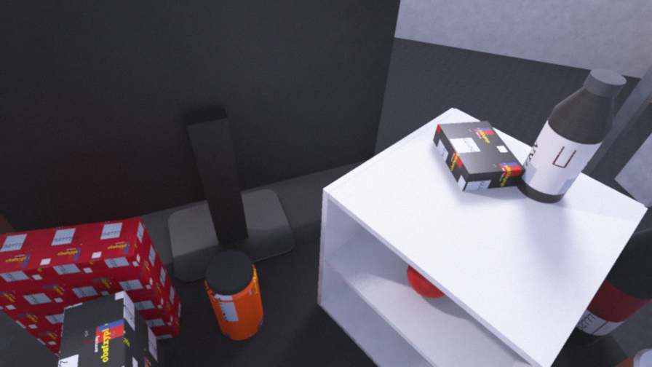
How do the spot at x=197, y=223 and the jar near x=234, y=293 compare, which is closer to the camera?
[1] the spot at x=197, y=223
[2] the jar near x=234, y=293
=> 2
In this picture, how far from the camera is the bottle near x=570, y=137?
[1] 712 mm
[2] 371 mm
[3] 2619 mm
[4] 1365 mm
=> 2
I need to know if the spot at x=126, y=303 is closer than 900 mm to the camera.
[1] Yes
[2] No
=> 1
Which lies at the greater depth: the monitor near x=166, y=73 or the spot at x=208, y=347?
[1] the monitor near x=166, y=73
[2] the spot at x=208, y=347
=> 2
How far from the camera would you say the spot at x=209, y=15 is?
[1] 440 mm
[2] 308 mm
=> 1
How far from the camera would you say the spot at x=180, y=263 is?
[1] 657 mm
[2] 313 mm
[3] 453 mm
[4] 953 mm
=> 1
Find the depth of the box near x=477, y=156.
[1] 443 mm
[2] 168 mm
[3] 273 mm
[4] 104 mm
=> 1
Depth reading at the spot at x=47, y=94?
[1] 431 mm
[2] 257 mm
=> 1
